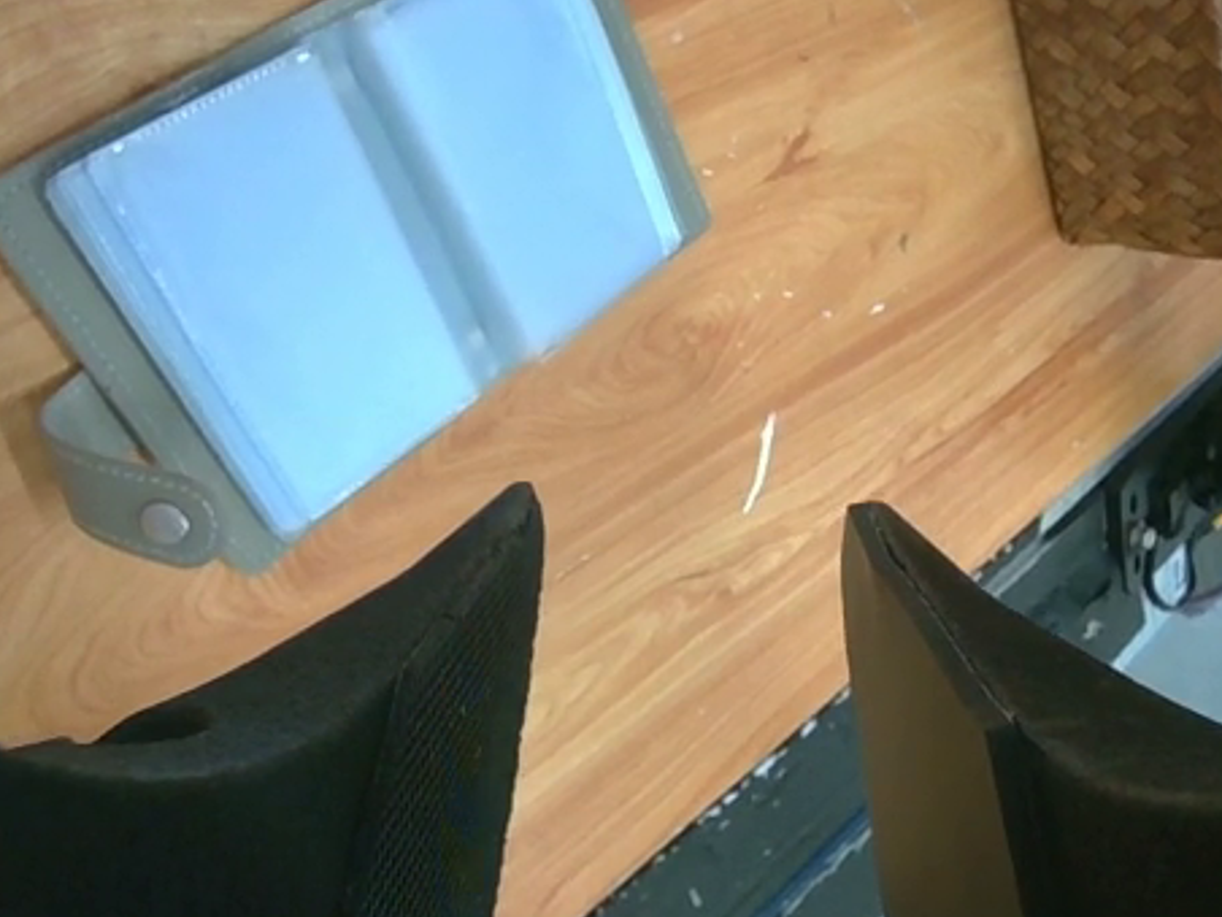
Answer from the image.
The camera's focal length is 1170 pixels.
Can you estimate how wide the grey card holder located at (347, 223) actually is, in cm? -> 10 cm or so.
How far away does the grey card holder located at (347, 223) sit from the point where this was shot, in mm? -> Depth: 266 mm.
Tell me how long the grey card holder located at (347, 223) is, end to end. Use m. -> Best guess, 0.17 m.
